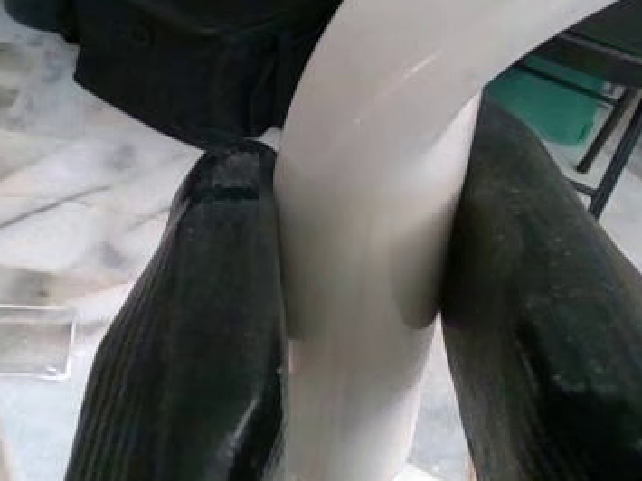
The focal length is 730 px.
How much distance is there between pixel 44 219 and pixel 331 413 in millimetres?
965

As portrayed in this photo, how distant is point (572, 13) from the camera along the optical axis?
62 millimetres

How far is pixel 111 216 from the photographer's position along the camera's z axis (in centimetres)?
101.5

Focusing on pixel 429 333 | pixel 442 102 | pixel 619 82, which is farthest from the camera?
pixel 619 82

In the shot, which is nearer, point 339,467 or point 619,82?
point 339,467

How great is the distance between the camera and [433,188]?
72mm

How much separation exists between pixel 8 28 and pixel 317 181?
139.1 centimetres

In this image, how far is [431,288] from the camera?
85 millimetres

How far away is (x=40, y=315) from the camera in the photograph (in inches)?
34.60

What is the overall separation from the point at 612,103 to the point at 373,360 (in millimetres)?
1308

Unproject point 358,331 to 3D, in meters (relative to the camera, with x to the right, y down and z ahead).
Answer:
(0.004, 0.010, 0.086)

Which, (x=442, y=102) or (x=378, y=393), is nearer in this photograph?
(x=442, y=102)

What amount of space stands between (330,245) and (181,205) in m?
0.02

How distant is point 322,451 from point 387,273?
37 millimetres

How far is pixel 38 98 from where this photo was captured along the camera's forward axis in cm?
115.8

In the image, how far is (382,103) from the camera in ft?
0.21

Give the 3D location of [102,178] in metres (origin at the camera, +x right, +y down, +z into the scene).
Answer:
(-0.327, -0.093, 1.061)

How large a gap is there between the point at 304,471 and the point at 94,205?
970 millimetres

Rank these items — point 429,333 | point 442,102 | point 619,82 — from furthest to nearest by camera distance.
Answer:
point 619,82 → point 429,333 → point 442,102

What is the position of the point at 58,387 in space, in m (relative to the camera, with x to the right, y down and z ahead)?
(-0.298, 0.167, 0.823)

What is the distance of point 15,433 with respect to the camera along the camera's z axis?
77.5 cm

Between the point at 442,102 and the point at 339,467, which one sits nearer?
the point at 442,102

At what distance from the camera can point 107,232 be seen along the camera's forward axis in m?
0.99
